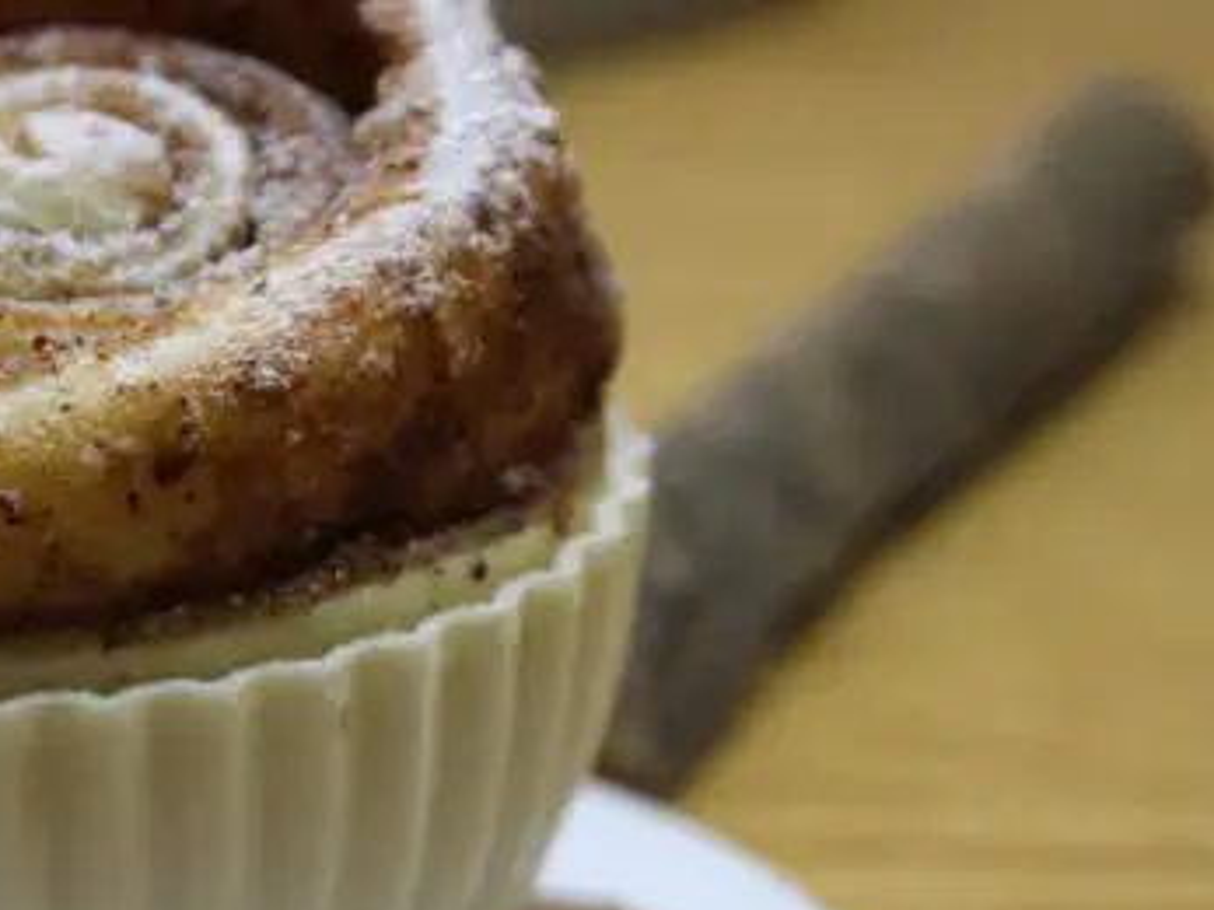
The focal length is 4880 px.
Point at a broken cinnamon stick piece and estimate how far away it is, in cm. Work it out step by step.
Pixel: (897, 400)
Endpoints: (603, 771), (1177, 106)
Apparent size = sqrt((1177 - 603)^2 + (771 - 106)^2) = 878 px
True size ≈ 7.2 cm
Depth = focal length * true size / apparent size = 4880 * 7.2 / 878 = 40.0 cm
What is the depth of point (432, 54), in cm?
28.2
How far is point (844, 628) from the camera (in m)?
0.380
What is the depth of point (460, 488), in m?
0.267
